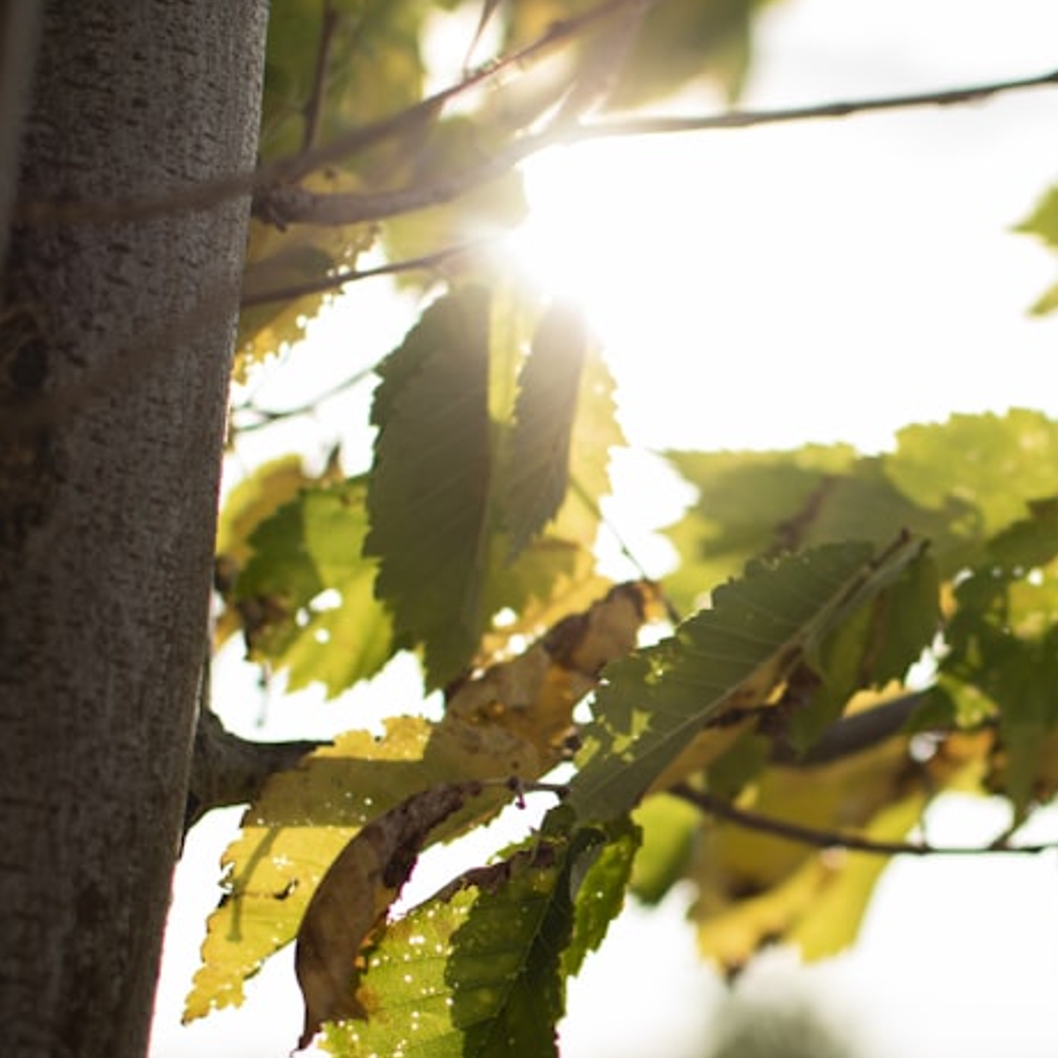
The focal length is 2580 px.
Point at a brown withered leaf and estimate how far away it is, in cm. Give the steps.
Position in the image: (364, 898)
Edges: (300, 1047), (435, 785)
Size in the image = sqrt((435 - 300)**2 + (1047 - 785)**2) = 295 px
Real size ~ 5.1 cm
Distance = focal length * real size / size in the image = 2580 * 5.1 / 295 = 44.6 cm
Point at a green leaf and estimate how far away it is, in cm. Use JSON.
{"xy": [463, 1006], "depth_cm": 46.3}
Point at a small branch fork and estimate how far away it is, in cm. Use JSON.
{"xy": [875, 845], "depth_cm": 51.9}
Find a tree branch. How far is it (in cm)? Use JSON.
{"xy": [562, 136], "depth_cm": 43.5}
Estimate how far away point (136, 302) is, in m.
0.431
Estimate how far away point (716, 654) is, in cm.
46.9
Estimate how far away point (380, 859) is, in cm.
44.9
